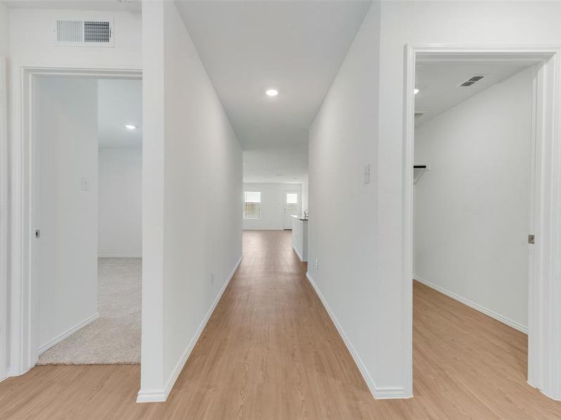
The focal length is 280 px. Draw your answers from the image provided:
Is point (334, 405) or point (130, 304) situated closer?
point (334, 405)

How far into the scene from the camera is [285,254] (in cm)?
703

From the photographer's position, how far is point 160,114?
160 cm

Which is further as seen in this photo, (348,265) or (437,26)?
(348,265)

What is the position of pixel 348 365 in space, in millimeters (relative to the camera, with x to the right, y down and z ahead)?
(489, 1133, 2037)

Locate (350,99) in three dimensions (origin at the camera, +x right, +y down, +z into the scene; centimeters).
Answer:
(57, -91, 230)

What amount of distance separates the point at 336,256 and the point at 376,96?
5.18 ft

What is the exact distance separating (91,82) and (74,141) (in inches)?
24.5

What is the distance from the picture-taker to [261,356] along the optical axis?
2119 millimetres

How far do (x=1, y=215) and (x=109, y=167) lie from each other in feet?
16.6

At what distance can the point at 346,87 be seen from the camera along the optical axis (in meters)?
2.40

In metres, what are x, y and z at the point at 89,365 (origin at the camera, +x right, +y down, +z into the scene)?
(-1.38, 1.12, 1.94)

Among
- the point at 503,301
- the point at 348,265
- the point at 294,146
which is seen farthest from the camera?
the point at 294,146

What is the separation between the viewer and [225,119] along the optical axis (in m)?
3.84

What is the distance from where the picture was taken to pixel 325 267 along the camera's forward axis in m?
3.30

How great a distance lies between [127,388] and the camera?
171 centimetres

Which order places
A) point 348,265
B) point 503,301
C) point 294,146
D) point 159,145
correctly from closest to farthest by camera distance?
1. point 159,145
2. point 348,265
3. point 503,301
4. point 294,146

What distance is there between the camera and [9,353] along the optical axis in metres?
1.80

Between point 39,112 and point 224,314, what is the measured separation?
2405 millimetres

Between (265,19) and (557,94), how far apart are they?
190cm

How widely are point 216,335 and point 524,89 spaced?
371 centimetres

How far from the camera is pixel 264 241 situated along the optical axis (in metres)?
9.51

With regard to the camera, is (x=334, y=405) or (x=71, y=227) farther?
(x=71, y=227)
